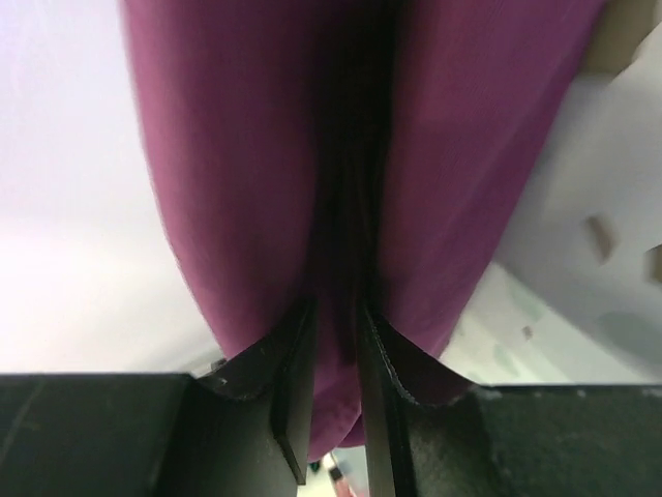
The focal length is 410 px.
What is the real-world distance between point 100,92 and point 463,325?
561 mm

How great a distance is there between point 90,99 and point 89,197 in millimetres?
142

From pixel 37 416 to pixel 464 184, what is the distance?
0.309 ft

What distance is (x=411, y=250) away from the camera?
0.11 metres

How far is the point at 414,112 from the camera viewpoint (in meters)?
0.09

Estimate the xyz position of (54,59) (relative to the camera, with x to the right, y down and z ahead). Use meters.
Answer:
(-0.344, -0.236, 0.485)

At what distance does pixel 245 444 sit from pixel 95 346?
2.718 feet

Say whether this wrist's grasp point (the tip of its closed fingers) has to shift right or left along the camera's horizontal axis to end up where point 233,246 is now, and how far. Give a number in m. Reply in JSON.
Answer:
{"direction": "left", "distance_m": 0.027}

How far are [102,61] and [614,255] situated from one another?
1.974 ft

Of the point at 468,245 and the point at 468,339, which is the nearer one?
the point at 468,245

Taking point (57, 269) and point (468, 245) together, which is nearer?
point (468, 245)

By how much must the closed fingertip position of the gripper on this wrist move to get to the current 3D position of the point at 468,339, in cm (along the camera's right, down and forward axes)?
(6.0, 2.0, 3.5)

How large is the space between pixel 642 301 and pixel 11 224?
0.71 metres

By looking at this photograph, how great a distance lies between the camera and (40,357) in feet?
2.28

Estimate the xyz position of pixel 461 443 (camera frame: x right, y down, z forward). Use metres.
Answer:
(0.009, 0.014, 0.031)

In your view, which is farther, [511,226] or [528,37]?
[511,226]

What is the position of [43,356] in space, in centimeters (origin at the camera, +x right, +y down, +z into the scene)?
(-51.2, 17.6, 69.6)

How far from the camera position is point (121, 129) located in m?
0.56

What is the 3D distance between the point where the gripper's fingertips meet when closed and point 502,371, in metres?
0.08

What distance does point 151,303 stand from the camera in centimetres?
75.2

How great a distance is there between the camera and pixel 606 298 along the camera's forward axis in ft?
0.36

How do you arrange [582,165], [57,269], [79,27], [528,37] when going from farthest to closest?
[57,269]
[79,27]
[582,165]
[528,37]

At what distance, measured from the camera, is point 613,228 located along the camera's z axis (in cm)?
9.9

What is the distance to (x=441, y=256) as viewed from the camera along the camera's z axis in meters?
0.12

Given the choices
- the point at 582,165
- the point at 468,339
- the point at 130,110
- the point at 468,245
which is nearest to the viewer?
the point at 582,165

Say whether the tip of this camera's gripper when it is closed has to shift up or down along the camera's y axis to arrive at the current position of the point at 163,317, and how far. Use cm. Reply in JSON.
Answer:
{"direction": "down", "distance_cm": 10.3}

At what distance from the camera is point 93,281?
2.192 feet
